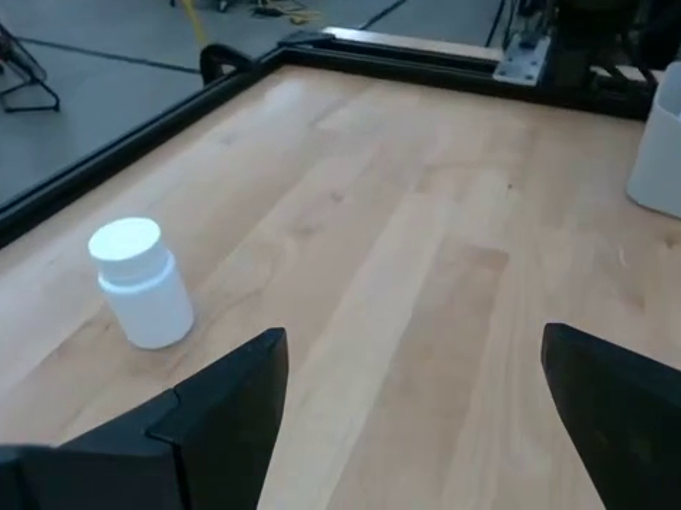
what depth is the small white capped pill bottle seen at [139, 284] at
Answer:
Its depth is about 24.7 centimetres.
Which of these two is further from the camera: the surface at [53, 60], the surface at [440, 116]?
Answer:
The surface at [53, 60] is more distant.
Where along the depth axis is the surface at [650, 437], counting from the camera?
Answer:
6.8 centimetres from the camera.
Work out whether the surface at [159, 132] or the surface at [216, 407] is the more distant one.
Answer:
the surface at [159, 132]
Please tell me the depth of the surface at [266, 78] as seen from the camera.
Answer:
It's about 59.2 centimetres away.
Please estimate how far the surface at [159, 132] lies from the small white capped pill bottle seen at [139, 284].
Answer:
About 26.9 centimetres apart.
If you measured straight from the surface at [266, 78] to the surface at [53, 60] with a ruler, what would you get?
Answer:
Looks like 320.2 centimetres.
